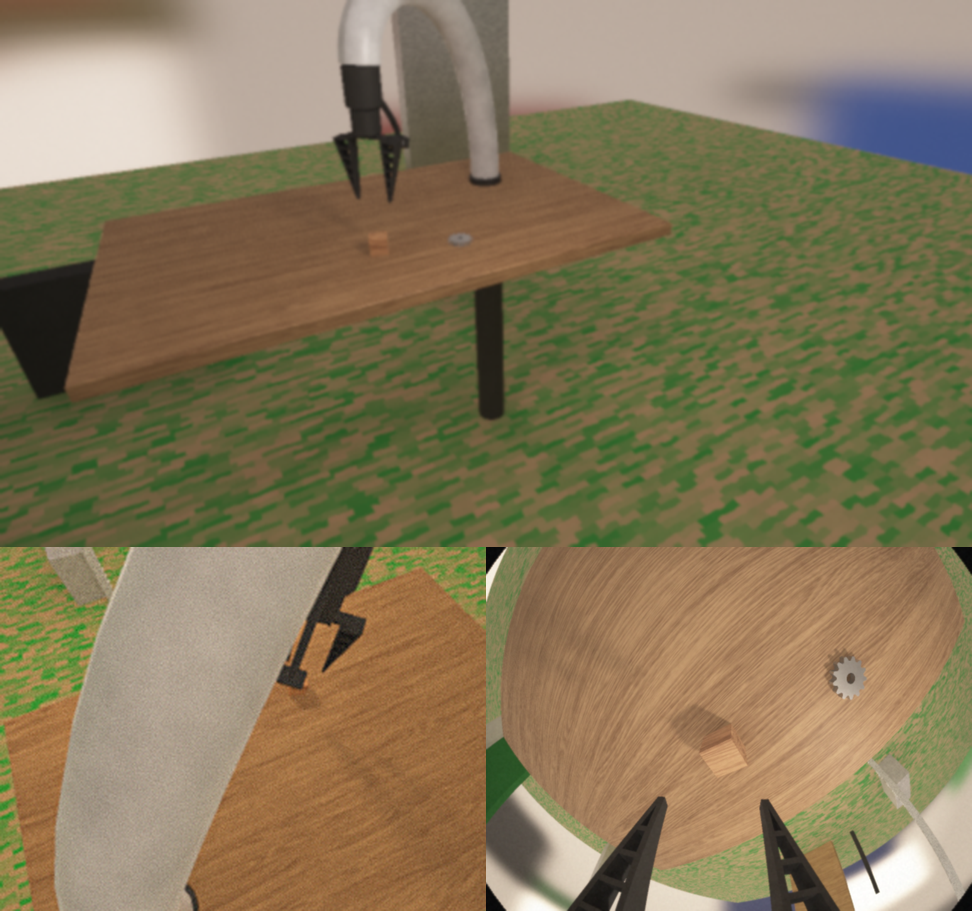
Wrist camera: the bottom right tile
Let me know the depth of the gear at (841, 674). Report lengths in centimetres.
16.5 centimetres.

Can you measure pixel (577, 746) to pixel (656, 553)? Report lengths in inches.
12.1 inches.

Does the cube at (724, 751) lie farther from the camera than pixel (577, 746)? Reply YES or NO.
NO.

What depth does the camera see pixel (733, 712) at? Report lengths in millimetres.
199 millimetres.

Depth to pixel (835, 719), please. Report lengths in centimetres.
19.9 centimetres.

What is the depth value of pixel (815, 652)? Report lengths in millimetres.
167 millimetres.

